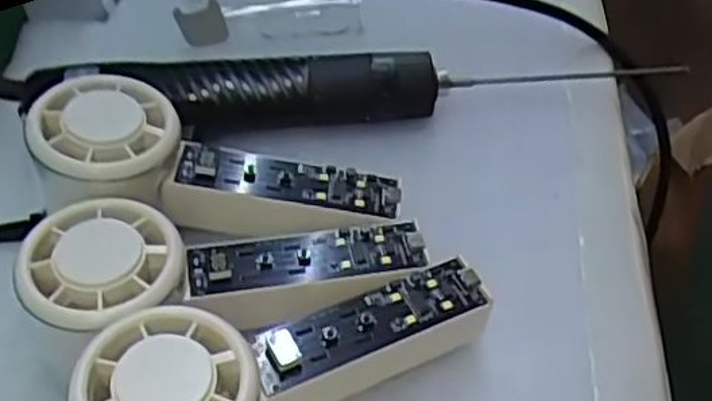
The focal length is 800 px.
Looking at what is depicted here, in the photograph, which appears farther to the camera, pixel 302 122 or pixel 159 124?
pixel 302 122

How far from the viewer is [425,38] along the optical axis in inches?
18.18

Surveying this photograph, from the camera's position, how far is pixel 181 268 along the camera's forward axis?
29.8 centimetres

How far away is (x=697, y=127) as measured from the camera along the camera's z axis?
872 mm

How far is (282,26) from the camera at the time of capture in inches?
17.32

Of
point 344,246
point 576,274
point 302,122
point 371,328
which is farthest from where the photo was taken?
point 302,122

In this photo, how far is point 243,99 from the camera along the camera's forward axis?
0.386m

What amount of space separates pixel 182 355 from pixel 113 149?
9.1 cm

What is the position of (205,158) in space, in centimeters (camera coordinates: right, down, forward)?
(-6.1, -1.7, 32.7)

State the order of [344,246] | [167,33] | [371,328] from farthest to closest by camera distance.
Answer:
1. [167,33]
2. [344,246]
3. [371,328]

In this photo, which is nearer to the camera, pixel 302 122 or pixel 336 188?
pixel 336 188

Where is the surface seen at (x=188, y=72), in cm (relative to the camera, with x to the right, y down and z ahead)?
(-8.1, -6.2, 38.9)

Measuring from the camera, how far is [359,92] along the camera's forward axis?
39.1cm

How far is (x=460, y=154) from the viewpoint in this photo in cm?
38.1

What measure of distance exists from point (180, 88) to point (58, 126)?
8.3 cm

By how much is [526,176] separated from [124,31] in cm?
24.7

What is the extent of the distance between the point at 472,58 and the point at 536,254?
158mm

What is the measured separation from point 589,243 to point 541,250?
21 mm

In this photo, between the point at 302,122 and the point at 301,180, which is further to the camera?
the point at 302,122

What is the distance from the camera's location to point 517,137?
1.281 feet

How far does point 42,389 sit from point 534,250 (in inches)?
8.29

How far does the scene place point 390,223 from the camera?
0.326 meters

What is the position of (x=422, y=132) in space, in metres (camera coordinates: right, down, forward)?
(0.033, -0.034, 0.401)
